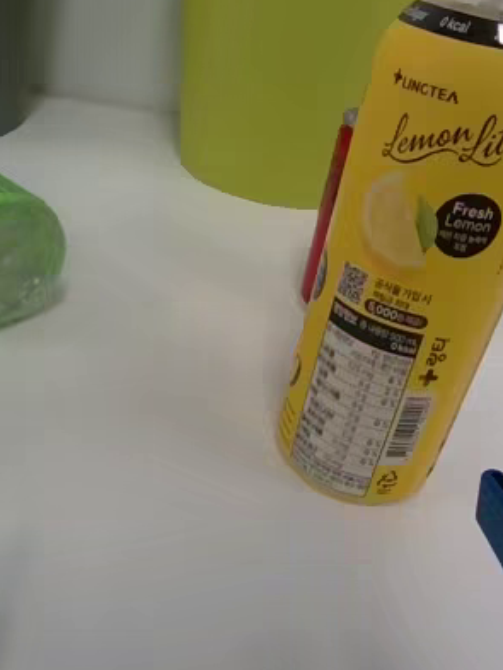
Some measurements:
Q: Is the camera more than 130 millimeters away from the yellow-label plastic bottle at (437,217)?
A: yes
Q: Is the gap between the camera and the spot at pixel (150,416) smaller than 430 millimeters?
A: yes
